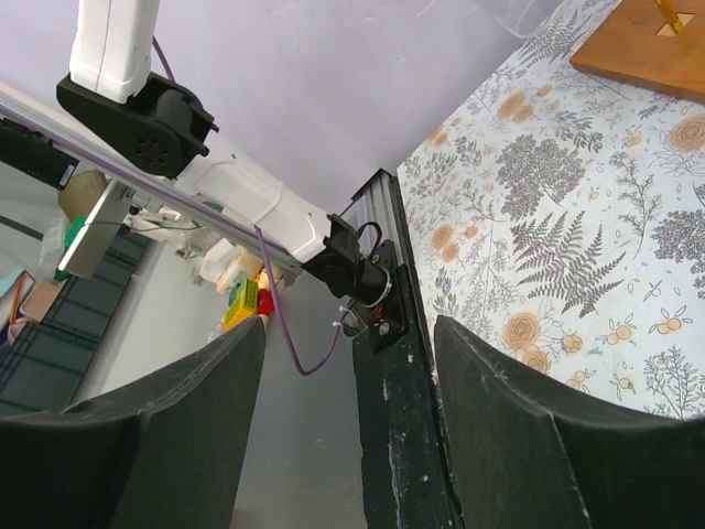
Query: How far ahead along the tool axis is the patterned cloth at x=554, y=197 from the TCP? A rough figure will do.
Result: Approximately 29 centimeters.
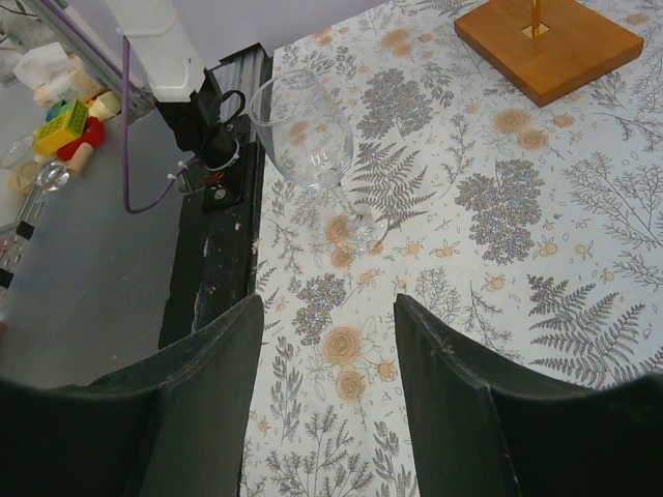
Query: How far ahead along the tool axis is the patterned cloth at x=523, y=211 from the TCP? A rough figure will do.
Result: Approximately 22 centimeters.
